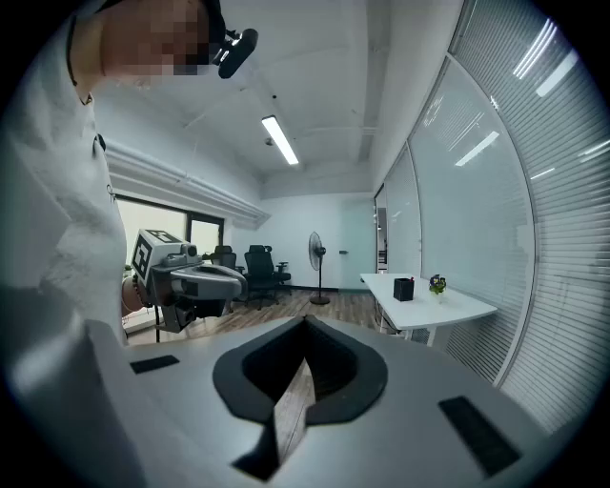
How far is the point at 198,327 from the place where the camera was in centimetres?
154.8

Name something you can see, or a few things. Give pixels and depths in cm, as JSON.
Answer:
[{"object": "pen holder", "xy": [402, 289], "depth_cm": 70.6}]

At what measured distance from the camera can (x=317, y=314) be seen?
7.467 feet

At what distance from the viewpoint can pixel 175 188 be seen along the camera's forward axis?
1732mm

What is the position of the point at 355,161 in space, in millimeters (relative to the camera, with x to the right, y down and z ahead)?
(1267, -2123, 3339)

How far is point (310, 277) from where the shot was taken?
3.597 meters

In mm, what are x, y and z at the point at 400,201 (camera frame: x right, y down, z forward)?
(1320, -585, 1761)

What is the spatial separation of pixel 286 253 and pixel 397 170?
9.959 feet

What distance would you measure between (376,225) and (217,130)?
13.092 ft

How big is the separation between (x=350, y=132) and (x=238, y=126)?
216.8cm

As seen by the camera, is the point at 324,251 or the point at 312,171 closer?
the point at 324,251

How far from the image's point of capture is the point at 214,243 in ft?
9.906

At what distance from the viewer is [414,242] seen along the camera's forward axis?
4.657ft

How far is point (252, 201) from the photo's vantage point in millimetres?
3694

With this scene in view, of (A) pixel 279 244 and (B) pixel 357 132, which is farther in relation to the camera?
(A) pixel 279 244

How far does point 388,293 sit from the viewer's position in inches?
34.41

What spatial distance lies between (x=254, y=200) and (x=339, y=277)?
10.004 feet

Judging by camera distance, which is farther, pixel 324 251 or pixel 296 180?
pixel 296 180
